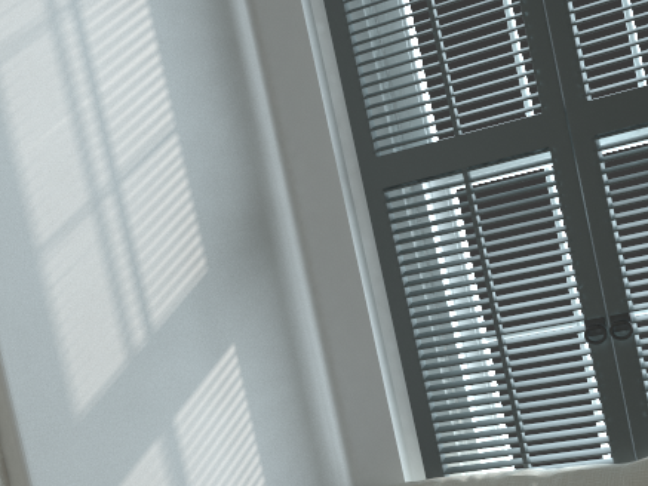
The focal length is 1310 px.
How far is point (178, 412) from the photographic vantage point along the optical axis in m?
2.22

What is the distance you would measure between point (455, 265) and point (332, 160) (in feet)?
1.01

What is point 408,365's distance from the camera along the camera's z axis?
97.2 inches

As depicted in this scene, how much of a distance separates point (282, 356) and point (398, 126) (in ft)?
1.60

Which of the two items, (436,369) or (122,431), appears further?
(436,369)

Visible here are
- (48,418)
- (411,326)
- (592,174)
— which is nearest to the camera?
(48,418)

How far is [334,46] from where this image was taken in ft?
8.20

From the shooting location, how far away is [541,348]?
2310 mm

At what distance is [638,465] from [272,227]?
829mm

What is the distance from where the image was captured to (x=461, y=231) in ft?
8.23

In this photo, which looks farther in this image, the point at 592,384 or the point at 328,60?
the point at 328,60

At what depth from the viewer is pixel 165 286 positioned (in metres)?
2.25

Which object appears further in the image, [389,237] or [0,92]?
[389,237]

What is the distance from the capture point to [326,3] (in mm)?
2502

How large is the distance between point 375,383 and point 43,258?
0.75 m

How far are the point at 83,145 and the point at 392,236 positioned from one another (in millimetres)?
599

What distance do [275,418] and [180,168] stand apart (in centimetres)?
48

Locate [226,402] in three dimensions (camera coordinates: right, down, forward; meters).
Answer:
(-0.17, 0.28, 2.32)

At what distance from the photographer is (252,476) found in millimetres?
2335

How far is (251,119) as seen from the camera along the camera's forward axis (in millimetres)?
2547

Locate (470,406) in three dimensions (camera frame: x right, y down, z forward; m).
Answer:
(0.27, 0.30, 2.40)

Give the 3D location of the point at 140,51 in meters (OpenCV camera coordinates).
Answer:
(-0.31, -0.32, 2.33)

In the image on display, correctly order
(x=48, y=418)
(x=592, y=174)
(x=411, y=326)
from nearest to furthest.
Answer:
1. (x=48, y=418)
2. (x=592, y=174)
3. (x=411, y=326)
